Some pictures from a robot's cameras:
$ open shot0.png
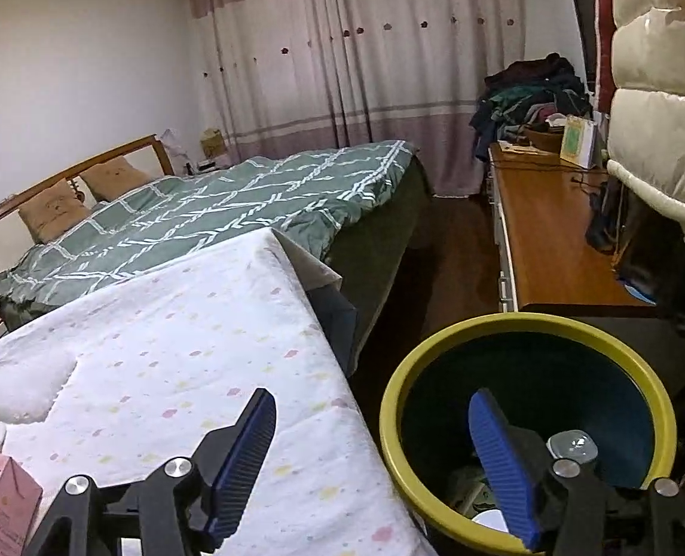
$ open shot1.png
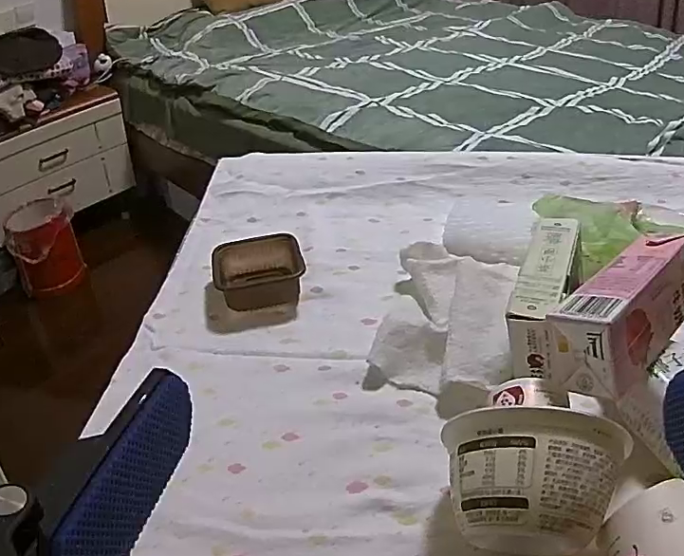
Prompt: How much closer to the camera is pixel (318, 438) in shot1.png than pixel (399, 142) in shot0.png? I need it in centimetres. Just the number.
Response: 167.7

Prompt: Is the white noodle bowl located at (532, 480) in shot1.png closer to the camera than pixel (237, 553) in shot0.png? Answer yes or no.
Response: No.

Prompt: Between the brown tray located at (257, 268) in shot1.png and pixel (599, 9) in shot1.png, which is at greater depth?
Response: pixel (599, 9) in shot1.png

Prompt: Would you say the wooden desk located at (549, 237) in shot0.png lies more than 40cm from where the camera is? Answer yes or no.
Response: Yes.

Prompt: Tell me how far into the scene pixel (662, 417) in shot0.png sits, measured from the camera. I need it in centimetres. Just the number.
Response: 18.2

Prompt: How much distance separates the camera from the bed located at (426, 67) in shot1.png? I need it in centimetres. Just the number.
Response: 163.9

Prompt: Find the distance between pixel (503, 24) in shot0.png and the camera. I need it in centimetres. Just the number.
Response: 213.0

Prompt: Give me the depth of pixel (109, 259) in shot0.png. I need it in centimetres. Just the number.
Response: 129.2

